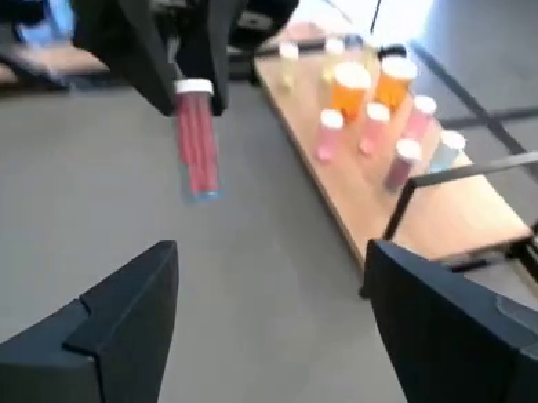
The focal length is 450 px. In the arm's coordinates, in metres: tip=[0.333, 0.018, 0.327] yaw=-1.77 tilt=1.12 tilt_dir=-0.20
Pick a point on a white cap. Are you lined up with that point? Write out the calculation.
White cap: at (195, 86)
Going straight down, the gripper lands: below the image
Gap right in the image ≈ -0.034 m
Gap up in the image ≈ 0.135 m
Image right, in the arm's axes = (cos(yaw), sin(yaw)) = (cos(-1.77), sin(-1.77)) = (-0.198, -0.980)
Image up, in the arm's axes = (-sin(yaw), cos(yaw)) = (0.980, -0.198)
Move = gap right × image right + gap up × image up = -0.034 × (-0.198, -0.980) + 0.135 × (0.980, -0.198) = (0.139, 0.007) m
New position = tip + move = (0.333, 0.018) + (0.139, 0.007) = (0.472, 0.025) m
Distance to move = √(0.139² + 0.007²) = 0.139 m
Lined up (within 0.02 m)? 0.139 ≥ 0.02, so no
